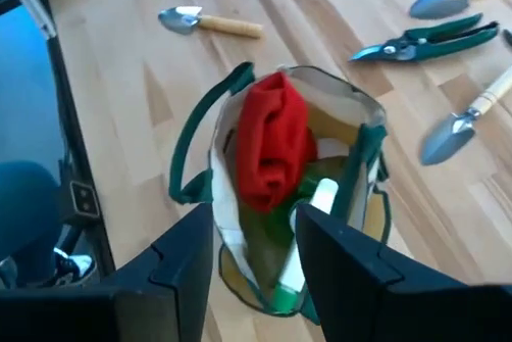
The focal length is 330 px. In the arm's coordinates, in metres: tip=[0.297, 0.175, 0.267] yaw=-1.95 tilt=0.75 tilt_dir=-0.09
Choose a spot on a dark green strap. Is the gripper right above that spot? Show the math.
Dark green strap: at (196, 192)
Spot straight below the gripper: (304, 259)
Gap right in the image ≈ -0.074 m
Gap up in the image ≈ 0.046 m
Image right, in the arm's axes = (cos(yaw), sin(yaw)) = (cos(-1.95), sin(-1.95)) = (-0.370, -0.929)
Image up, in the arm's axes = (-sin(yaw), cos(yaw)) = (0.929, -0.370)
Move = gap right × image right + gap up × image up = -0.074 × (-0.370, -0.929) + 0.046 × (0.929, -0.370) = (0.070, 0.052) m
New position = tip + move = (0.297, 0.175) + (0.070, 0.052) = (0.367, 0.227) m
Distance to move = √(0.070² + 0.052²) = 0.087 m
Lined up (within 0.02 m)? 0.087 ≥ 0.02, so no
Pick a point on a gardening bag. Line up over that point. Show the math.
Gardening bag: at (346, 112)
Spot straight below the gripper: (304, 259)
Gap right in the image ≈ 0.051 m
Gap up in the image ≈ 0.120 m
Image right, in the arm's axes = (cos(yaw), sin(yaw)) = (cos(-1.95), sin(-1.95)) = (-0.370, -0.929)
Image up, in the arm's axes = (-sin(yaw), cos(yaw)) = (0.929, -0.370)
Move = gap right × image right + gap up × image up = 0.051 × (-0.370, -0.929) + 0.120 × (0.929, -0.370) = (0.093, -0.092) m
New position = tip + move = (0.297, 0.175) + (0.093, -0.092) = (0.390, 0.083) m
Distance to move = √(0.093² + (-0.092)²) = 0.131 m
Already lined up (within 0.02 m)? 0.131 ≥ 0.02, so no
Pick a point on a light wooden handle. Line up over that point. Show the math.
Light wooden handle: at (229, 26)
Spot straight below the gripper: (304, 259)
Gap right in the image ≈ -0.080 m
Gap up in the image ≈ 0.321 m
Image right, in the arm's axes = (cos(yaw), sin(yaw)) = (cos(-1.95), sin(-1.95)) = (-0.370, -0.929)
Image up, in the arm's axes = (-sin(yaw), cos(yaw)) = (0.929, -0.370)
Move = gap right × image right + gap up × image up = -0.080 × (-0.370, -0.929) + 0.321 × (0.929, -0.370) = (0.328, -0.044) m
New position = tip + move = (0.297, 0.175) + (0.328, -0.044) = (0.625, 0.131) m
Distance to move = √(0.328² + (-0.044)²) = 0.331 m
Already lined up (within 0.02 m)? 0.331 ≥ 0.02, so no
